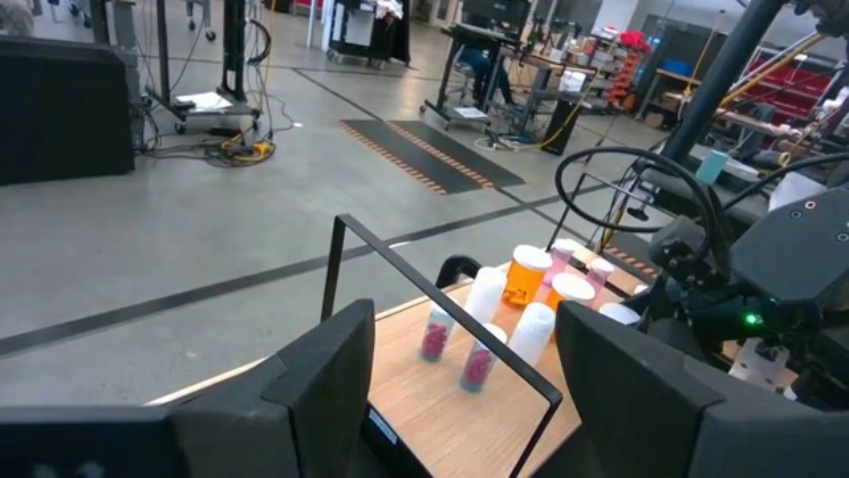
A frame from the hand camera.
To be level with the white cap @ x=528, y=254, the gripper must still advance 367 millimetres.
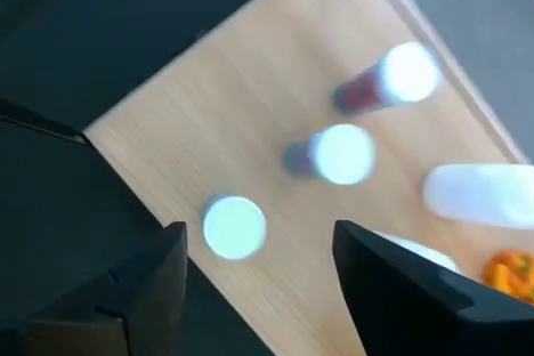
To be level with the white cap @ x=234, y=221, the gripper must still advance 44 millimetres.
